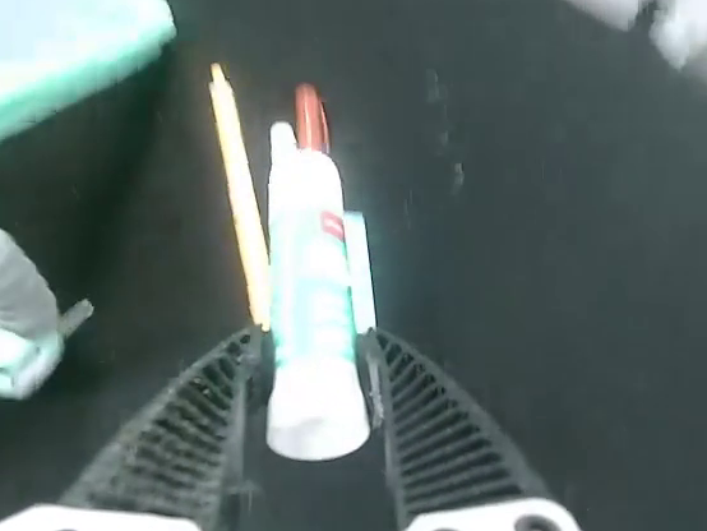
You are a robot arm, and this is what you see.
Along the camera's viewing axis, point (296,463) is 22.6 cm out.
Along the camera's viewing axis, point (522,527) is 7.9 cm out.
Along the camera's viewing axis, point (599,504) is 25.2 cm out.
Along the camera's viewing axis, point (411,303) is 26.4 cm out.
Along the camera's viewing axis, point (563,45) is 35.9 cm out.
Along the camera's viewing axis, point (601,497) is 25.4 cm out.
